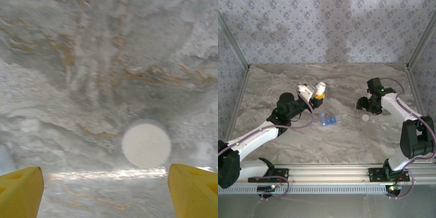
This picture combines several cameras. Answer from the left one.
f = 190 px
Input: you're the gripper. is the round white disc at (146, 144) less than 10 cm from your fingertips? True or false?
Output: true
